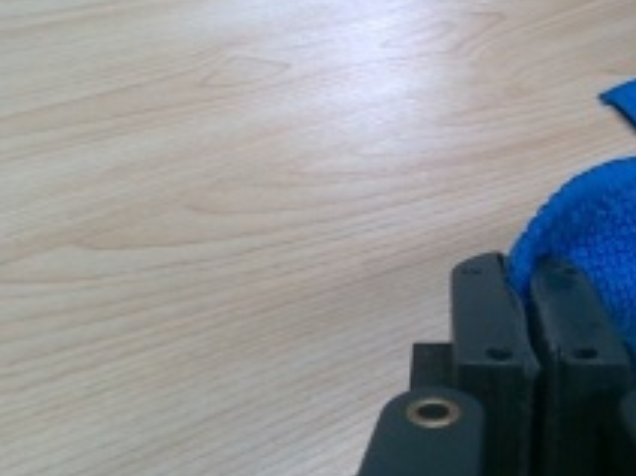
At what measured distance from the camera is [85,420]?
0.154 meters

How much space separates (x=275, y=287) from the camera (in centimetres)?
17.8

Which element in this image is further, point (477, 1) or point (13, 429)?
point (477, 1)

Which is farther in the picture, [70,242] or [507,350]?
[70,242]

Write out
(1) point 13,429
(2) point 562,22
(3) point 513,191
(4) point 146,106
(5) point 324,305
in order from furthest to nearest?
1. (2) point 562,22
2. (4) point 146,106
3. (3) point 513,191
4. (5) point 324,305
5. (1) point 13,429

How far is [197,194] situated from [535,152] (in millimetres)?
110

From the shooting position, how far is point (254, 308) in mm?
174

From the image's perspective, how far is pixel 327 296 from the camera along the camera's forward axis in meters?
0.176

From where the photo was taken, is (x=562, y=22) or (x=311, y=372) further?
(x=562, y=22)

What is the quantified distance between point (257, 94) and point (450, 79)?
0.230 feet

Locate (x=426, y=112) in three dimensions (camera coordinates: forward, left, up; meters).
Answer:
(0.228, -0.038, 0.044)

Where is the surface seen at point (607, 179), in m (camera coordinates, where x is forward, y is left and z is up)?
(0.118, -0.055, 0.012)

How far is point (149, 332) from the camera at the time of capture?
6.64 inches

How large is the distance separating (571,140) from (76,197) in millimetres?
158

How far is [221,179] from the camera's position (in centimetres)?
20.4

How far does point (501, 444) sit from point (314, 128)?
0.159 metres

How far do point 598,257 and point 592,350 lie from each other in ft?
0.160

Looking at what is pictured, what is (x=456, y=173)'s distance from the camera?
0.684 feet

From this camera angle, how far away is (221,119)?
22.2cm

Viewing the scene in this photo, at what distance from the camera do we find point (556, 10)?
27.9 cm

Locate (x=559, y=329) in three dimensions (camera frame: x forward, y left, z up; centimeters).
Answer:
(8.1, -3.1, -1.2)

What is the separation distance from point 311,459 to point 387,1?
0.196 metres

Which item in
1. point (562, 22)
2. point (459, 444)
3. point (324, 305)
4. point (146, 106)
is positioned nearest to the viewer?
point (459, 444)
